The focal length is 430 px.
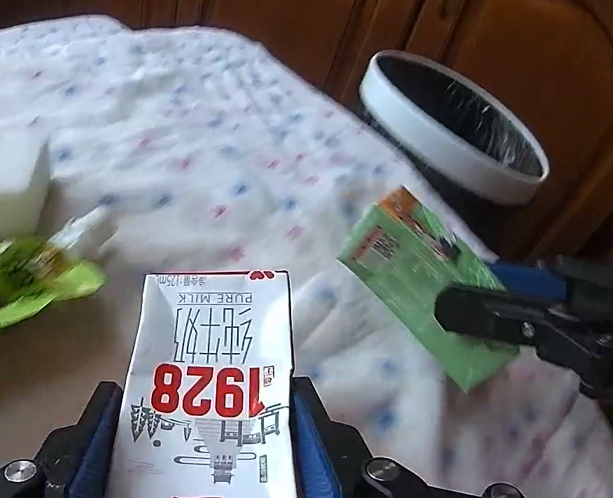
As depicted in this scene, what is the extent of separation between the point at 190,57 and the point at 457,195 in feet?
0.791

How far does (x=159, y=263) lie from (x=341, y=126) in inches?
7.25

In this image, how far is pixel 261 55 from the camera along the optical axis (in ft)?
1.194

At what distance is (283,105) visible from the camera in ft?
1.023

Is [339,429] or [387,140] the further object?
[387,140]

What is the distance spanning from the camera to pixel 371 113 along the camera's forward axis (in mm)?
354

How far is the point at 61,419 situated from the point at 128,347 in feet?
0.129

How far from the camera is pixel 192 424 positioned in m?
0.096

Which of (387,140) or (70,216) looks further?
(387,140)

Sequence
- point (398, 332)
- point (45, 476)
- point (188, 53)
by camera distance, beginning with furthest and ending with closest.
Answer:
1. point (188, 53)
2. point (398, 332)
3. point (45, 476)

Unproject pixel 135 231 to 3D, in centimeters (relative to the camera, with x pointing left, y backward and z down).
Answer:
(8.0, -19.1, -0.9)

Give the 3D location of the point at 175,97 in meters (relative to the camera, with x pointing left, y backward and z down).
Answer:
(0.086, -0.276, -0.106)

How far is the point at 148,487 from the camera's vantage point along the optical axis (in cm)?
8.3

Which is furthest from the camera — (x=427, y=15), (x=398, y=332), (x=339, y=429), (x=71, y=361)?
(x=427, y=15)

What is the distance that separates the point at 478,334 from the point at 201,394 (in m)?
0.114

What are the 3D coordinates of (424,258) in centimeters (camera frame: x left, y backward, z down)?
(-4.9, -17.5, 0.3)

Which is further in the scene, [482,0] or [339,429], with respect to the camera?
[482,0]

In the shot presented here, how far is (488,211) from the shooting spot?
0.341 meters

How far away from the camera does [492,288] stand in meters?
0.164

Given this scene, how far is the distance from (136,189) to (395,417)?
6.57 inches

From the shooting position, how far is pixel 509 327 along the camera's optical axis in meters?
0.154

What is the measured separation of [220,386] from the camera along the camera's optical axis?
10.5cm

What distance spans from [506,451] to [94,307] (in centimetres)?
20.7
